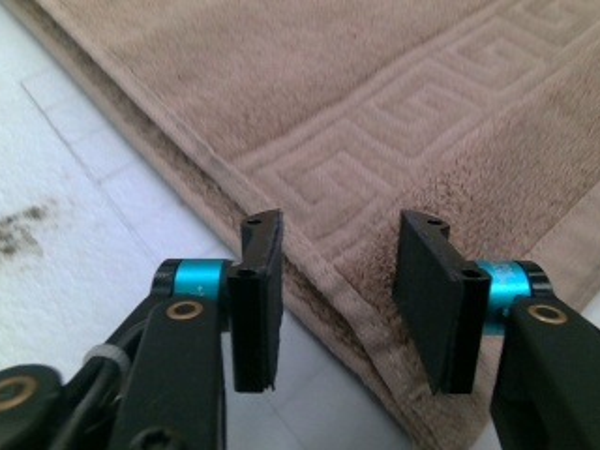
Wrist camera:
Depth estimate for pixel column 347, row 374, please. Use inches. Format: JSON
Answer:
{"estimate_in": 4.1}
Report the point-to-point distance between pixel column 589, row 334 and pixel column 437, row 162. Use inches. Format: JSON
Answer:
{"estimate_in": 3.1}
Which would the camera see as farther away: pixel column 576, row 218 or pixel column 34, row 152? Format: JSON
Answer:
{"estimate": "pixel column 34, row 152"}
Report the depth value at pixel column 437, row 162. Use inches. Format: JSON
Answer:
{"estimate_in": 5.2}
Taking pixel column 589, row 334 as the closer one, how much farther is pixel column 310, row 345, in inches? Format: JSON
Answer:
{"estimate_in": 1.9}
What's the depth of pixel column 432, row 165 in this frame, in inches? Format: JSON
Answer:
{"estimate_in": 5.1}
Please give distance of pixel column 34, row 152 from pixel column 347, row 374. Use inches. Format: JSON
Answer:
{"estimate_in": 5.2}
